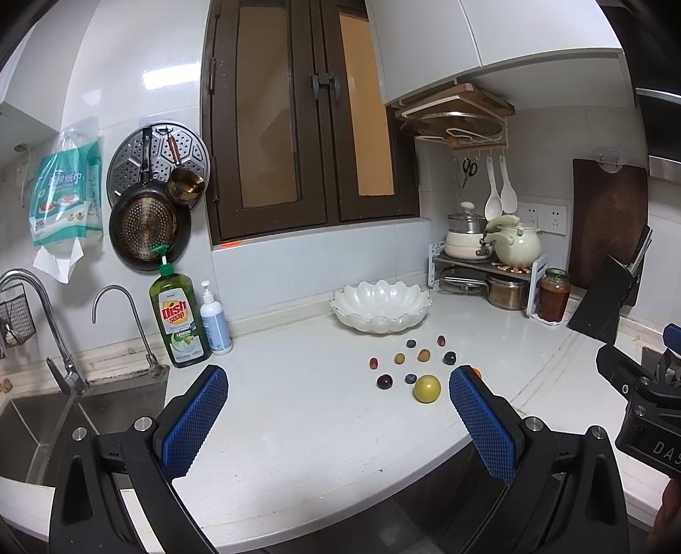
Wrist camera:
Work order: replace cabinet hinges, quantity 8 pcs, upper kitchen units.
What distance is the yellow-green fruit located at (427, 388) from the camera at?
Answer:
409 mm.
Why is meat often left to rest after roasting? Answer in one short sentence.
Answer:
Resting helps the meat keep its juices when it is cut.
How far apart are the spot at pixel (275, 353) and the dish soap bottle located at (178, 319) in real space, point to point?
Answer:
248 mm.
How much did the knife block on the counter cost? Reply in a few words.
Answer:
Can't tell from the photo.
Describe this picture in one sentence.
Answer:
A gripper reaches over a white kitchen counter with scattered small fruits and a scalloped bowl, near a sink, soap bottles, hanging pans and a rack of pots.
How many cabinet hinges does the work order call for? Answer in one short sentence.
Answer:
The work order calls for 8 pcs of cabinet hinges.
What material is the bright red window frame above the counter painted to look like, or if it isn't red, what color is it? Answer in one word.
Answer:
Brown
